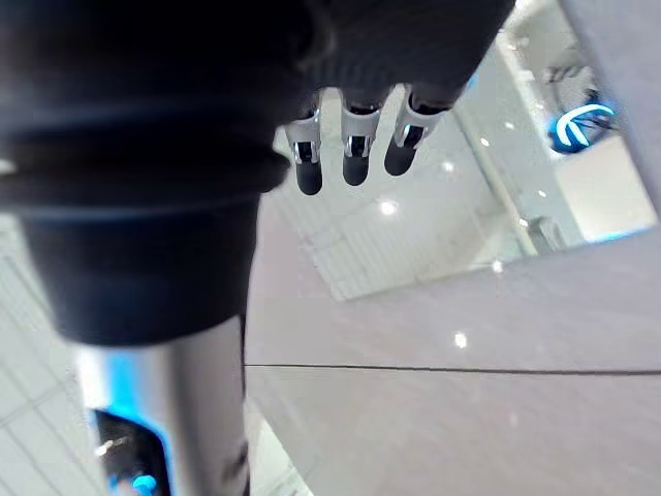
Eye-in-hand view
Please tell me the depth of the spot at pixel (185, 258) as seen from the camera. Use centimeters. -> ~7.0 centimeters
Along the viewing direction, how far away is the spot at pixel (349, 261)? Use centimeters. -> ~68.1 centimeters
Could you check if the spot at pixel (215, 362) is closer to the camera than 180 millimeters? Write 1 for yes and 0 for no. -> 1
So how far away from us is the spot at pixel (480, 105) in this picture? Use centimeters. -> ~38.3 centimeters
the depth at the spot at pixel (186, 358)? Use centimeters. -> ~7.9 centimeters
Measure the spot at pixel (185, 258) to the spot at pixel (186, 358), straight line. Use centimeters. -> ~2.7 centimeters
